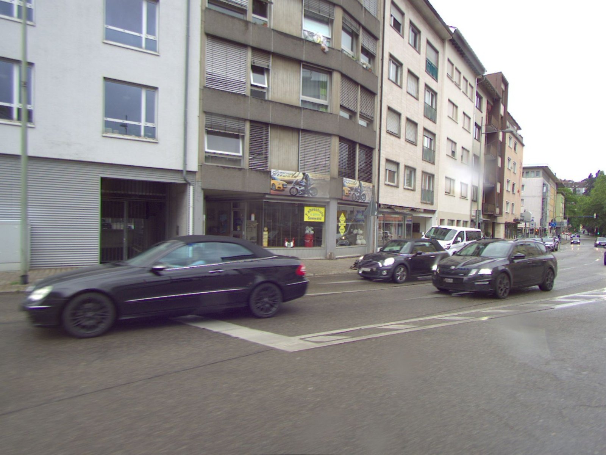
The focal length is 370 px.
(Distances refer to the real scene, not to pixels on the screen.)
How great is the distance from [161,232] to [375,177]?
460 inches

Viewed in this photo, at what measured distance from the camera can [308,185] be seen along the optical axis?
1676 cm

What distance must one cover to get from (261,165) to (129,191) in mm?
5872

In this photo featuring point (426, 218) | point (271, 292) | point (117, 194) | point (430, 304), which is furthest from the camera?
point (426, 218)

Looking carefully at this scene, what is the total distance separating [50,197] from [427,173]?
23.9 metres

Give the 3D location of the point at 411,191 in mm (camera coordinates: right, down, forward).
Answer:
(7306, -2305, 25146)

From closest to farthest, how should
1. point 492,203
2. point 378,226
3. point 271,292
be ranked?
point 271,292 < point 378,226 < point 492,203

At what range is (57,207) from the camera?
39.6ft

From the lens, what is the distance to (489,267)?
367 inches

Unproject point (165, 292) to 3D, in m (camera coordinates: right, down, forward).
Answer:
(-2.09, 0.94, 5.64)

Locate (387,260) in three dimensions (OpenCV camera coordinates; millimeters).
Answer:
(2779, 1049, 12343)

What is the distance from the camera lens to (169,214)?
54.6 feet

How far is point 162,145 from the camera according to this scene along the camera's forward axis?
44.5ft

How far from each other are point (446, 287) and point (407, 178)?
647 inches

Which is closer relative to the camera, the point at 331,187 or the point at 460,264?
the point at 460,264

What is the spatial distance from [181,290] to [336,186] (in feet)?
42.0

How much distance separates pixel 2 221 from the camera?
1093 cm

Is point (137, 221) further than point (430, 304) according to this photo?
Yes

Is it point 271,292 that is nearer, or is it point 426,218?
point 271,292

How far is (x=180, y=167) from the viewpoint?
549 inches

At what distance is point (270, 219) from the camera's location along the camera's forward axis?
26215 millimetres

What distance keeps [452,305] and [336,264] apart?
7.87 metres

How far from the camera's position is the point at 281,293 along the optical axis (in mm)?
6824
